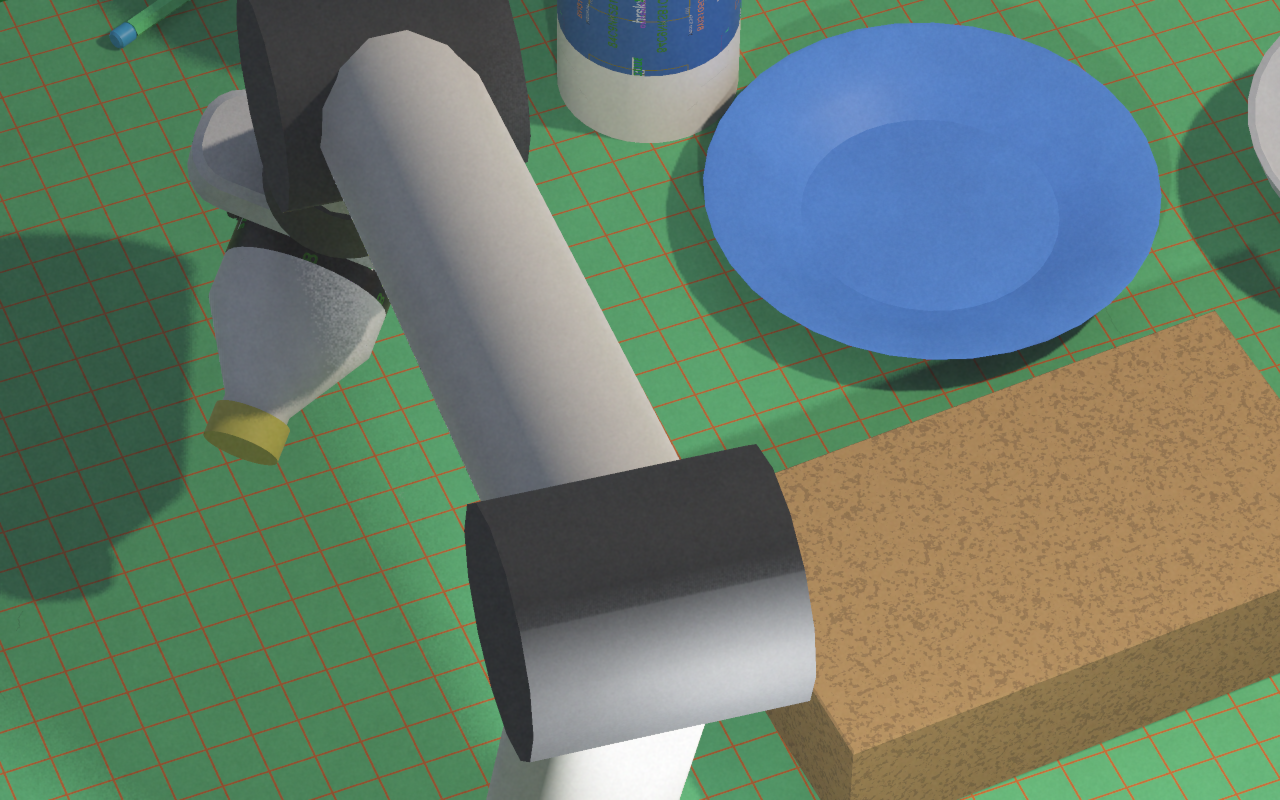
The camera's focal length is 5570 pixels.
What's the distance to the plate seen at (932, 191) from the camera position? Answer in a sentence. The plate seen at (932, 191) has a depth from the camera of 2.28 m.
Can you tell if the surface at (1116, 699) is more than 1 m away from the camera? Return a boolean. True
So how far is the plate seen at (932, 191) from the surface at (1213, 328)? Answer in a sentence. Taking depth into account, the plate seen at (932, 191) and the surface at (1213, 328) are 0.17 m apart.
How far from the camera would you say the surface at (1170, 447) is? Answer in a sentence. From where the picture was taken, the surface at (1170, 447) is about 2.13 m away.
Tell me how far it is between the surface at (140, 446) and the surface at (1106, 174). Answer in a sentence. The straight-line distance between the surface at (140, 446) and the surface at (1106, 174) is 0.41 m.
